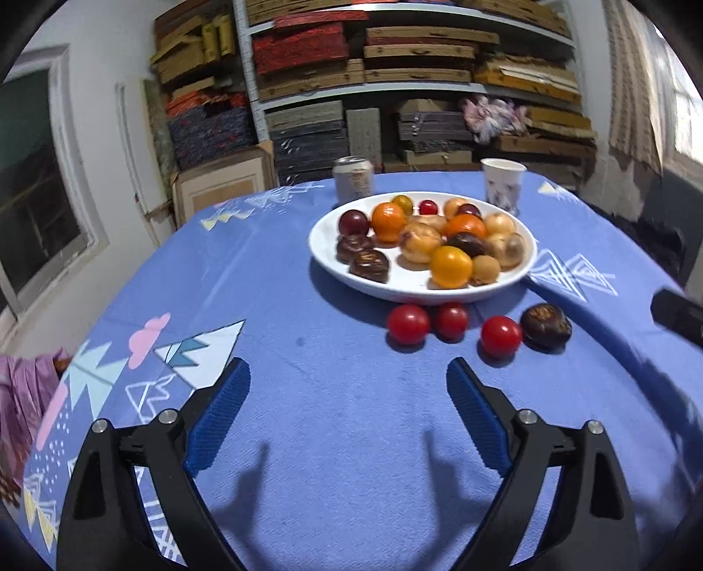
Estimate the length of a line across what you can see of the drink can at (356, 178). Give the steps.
Actual size ≈ 6.1 cm
Edge pixels: (334, 182), (372, 176)
Size in pixels = √((372 - 334)² + (182 - 176)²) = 38 px
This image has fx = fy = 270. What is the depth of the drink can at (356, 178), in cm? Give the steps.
Distance = focal length · actual size / size in pixels = 270 · 6.1 / 38 = 43.3 cm
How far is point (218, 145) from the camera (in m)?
1.25
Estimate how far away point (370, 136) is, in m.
1.22
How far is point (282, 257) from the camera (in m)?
0.34
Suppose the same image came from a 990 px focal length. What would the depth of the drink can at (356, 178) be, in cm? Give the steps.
Distance = focal length · actual size / size in pixels = 990 · 6.1 / 38 = 158.9 cm
